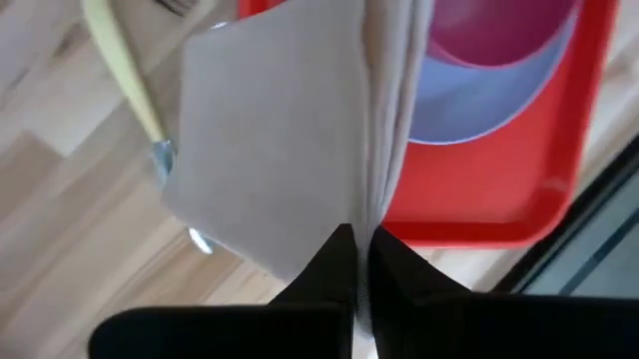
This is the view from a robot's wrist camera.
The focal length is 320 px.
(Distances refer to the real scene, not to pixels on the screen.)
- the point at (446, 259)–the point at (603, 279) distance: 21 centimetres.
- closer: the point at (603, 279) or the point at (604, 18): The point at (604, 18).
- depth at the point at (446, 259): 35 centimetres.
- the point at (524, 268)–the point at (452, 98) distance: 22 centimetres.
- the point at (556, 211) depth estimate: 35 centimetres.
